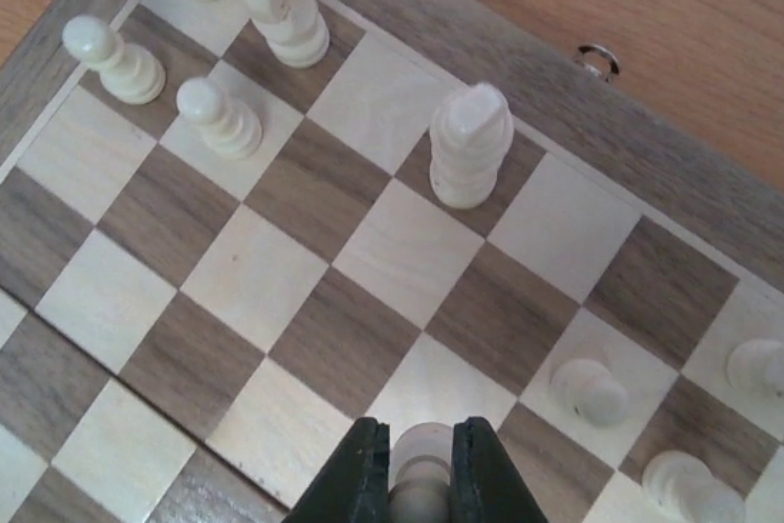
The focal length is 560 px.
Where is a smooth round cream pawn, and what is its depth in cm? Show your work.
Location: (133, 75)
Edges: (74, 17), (155, 97)
Size in the image = √((155 − 74)² + (97 − 17)²) = 114 px
Actual size ≈ 2.8 cm
Depth = focal length × actual size ÷ size in the image = 560 × 2.8 ÷ 114 = 13.8 cm
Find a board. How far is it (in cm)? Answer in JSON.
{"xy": [183, 317], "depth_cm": 15.2}
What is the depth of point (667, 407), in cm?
14.4
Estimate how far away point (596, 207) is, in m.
0.151
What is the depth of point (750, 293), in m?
0.146
